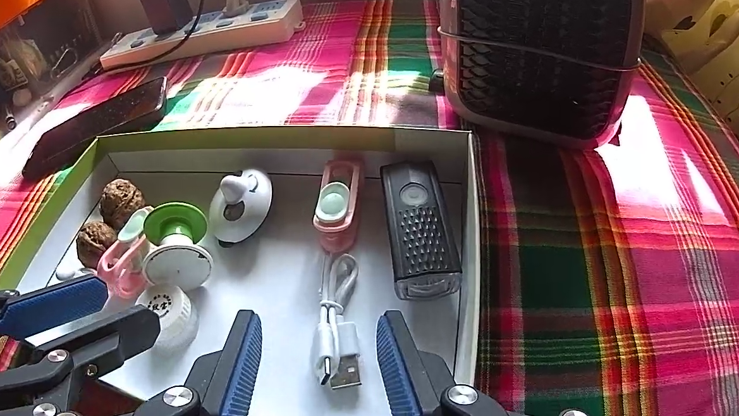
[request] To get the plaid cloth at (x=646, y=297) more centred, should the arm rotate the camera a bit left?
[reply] no
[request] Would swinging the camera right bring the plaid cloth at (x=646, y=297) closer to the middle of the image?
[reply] yes
